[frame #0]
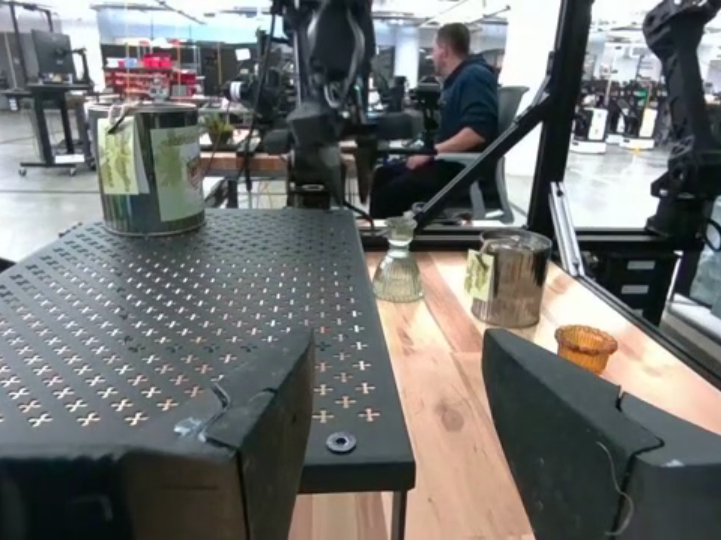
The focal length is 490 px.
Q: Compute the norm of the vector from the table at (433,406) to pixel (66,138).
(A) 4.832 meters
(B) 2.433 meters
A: A
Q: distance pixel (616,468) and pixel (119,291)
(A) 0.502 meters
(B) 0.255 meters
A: B
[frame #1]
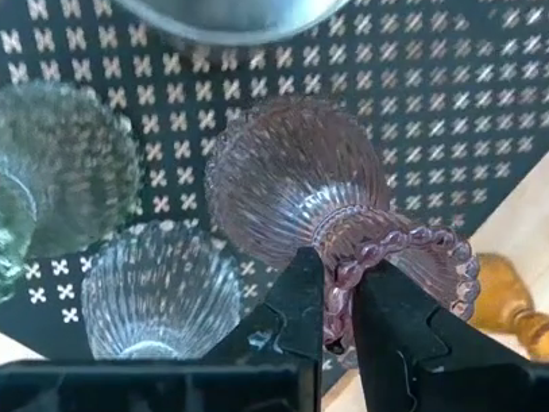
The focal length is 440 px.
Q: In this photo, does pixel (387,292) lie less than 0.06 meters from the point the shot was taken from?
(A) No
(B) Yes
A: A
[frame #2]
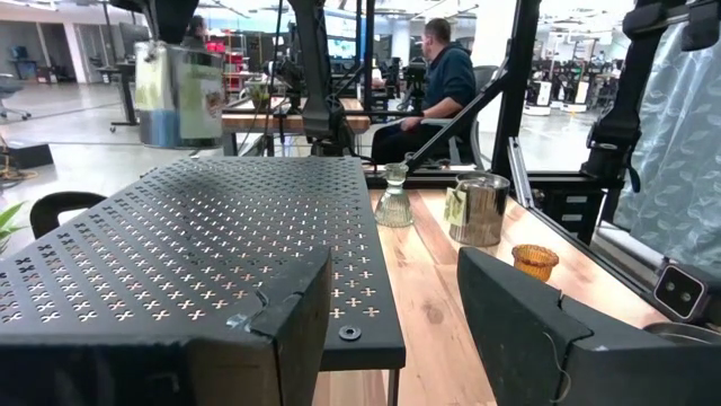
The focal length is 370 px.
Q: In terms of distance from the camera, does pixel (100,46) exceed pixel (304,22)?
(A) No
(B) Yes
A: B
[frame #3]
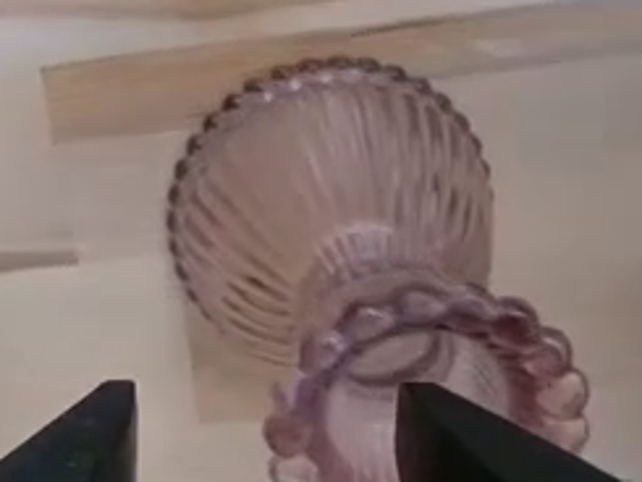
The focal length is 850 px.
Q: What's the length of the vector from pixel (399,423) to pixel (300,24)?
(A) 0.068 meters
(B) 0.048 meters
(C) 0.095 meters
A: C
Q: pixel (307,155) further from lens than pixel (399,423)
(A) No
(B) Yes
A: B
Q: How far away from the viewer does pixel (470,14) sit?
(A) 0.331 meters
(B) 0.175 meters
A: B
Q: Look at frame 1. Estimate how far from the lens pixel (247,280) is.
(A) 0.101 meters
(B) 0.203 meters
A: B
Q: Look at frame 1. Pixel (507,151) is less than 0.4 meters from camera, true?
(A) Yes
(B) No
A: A
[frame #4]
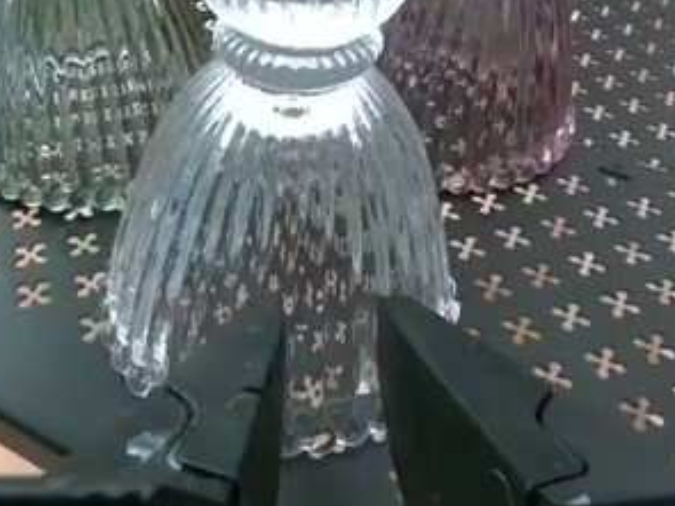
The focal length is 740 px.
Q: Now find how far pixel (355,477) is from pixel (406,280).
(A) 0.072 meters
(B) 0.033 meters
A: B
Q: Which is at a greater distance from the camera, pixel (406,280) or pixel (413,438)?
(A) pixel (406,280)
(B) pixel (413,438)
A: A
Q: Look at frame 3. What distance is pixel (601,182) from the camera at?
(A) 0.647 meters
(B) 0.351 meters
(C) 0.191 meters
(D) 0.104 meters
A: C
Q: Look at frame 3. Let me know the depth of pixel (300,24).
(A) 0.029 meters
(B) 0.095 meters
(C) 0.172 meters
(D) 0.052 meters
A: C
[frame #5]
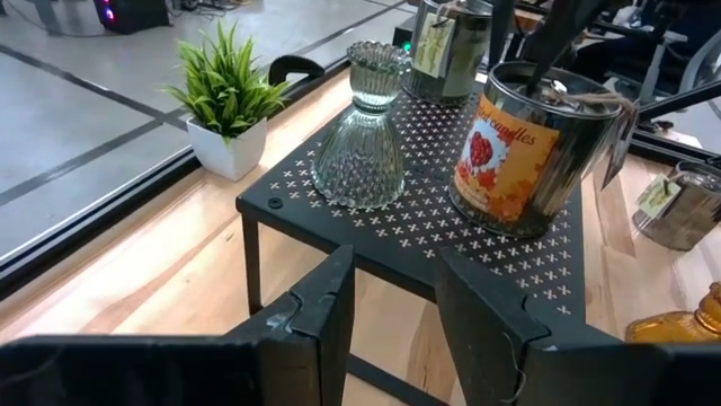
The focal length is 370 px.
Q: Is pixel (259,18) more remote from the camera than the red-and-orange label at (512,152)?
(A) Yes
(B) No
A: A
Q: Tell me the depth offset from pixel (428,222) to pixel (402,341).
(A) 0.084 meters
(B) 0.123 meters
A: A
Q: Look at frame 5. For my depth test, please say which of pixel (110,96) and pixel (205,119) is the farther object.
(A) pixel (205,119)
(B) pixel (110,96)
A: B
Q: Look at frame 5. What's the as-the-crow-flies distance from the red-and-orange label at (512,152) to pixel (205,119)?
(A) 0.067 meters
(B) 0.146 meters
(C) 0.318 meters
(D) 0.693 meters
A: C
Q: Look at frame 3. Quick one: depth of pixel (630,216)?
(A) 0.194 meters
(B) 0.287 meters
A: A
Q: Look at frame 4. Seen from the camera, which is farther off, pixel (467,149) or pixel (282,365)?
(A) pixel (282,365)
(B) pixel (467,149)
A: B
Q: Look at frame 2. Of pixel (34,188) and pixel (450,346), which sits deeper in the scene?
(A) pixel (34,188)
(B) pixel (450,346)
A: A
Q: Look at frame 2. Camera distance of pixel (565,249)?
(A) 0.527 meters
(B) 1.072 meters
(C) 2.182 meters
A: A
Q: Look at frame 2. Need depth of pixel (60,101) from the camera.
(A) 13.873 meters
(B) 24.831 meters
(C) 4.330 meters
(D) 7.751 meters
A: C
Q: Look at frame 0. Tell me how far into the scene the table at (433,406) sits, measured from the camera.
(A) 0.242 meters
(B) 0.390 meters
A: B
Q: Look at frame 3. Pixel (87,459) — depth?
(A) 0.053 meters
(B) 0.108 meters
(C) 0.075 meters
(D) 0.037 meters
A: C
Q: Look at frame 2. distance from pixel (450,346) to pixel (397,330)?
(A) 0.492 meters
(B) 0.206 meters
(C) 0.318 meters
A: B
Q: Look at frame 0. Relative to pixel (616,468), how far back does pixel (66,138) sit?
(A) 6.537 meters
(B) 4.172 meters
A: B
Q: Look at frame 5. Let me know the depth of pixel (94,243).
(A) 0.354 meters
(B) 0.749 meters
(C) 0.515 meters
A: A
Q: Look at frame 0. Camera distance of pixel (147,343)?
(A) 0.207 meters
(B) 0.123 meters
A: A
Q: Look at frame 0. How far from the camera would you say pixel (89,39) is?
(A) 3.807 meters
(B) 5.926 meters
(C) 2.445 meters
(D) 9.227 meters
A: A
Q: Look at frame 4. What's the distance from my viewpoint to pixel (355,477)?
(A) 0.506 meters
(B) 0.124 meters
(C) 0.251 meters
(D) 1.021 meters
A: B
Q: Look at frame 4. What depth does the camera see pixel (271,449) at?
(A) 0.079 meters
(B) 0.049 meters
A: A
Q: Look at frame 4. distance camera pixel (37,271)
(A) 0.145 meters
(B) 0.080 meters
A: A
